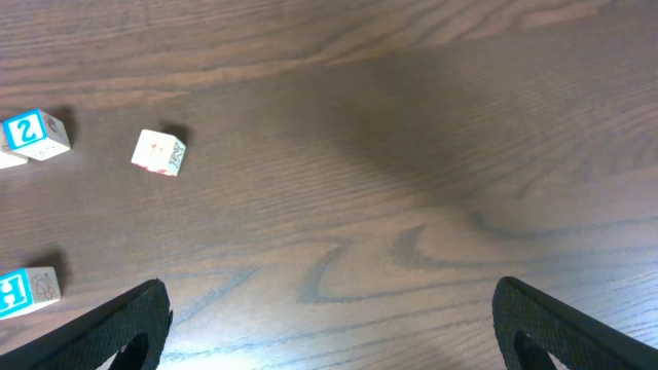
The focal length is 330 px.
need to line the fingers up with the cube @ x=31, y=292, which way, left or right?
Left
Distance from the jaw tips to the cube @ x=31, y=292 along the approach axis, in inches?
Approx. 4.8 inches
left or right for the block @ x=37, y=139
Left
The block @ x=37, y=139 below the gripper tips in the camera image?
No
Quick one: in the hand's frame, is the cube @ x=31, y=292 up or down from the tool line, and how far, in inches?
4.3 inches down
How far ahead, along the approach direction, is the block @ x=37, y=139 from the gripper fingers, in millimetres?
Approx. 193 millimetres
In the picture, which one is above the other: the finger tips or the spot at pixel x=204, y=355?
The finger tips
